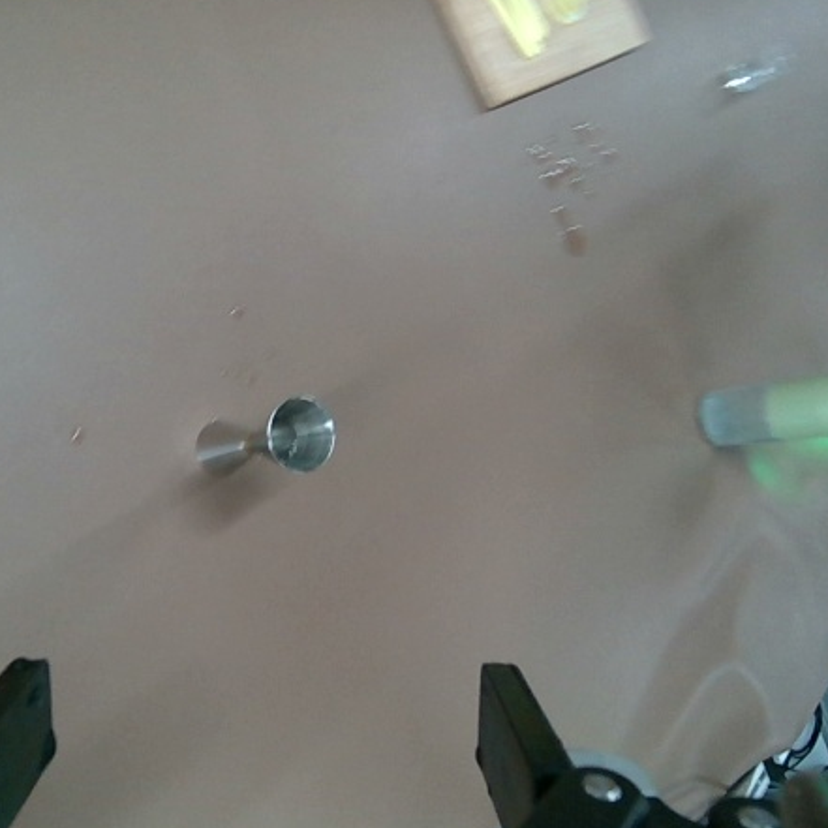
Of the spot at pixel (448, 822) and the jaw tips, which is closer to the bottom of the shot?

The spot at pixel (448, 822).

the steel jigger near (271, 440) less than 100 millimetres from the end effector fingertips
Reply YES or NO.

NO.

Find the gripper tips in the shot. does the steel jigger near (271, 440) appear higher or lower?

Higher.

